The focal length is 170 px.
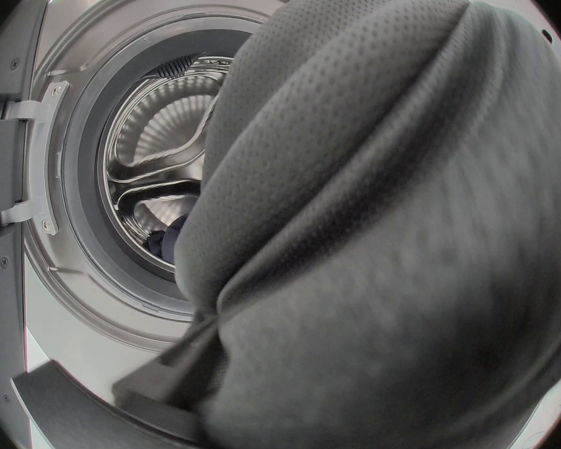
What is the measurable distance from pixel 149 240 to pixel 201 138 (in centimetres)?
28.0

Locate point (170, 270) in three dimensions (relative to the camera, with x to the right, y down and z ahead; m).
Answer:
(-0.149, 0.062, 0.199)

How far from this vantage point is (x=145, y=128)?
28.4 centimetres

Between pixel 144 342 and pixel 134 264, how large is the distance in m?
0.103

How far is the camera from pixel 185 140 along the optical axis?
0.331 meters

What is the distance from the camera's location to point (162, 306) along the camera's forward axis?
144 millimetres

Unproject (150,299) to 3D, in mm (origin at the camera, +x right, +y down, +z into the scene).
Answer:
(-133, 77, 137)

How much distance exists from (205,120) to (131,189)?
0.770 feet

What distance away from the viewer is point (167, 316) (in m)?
0.153

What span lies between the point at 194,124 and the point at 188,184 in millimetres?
144

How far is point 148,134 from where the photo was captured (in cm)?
29.0

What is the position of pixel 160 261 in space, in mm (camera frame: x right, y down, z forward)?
(-163, 50, 195)

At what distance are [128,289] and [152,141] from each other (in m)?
0.339

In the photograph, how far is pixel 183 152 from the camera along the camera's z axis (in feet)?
1.082

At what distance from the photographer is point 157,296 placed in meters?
0.142

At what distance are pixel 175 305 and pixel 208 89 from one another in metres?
0.455

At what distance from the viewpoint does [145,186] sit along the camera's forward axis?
31.9 centimetres

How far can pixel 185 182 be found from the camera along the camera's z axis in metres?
0.356
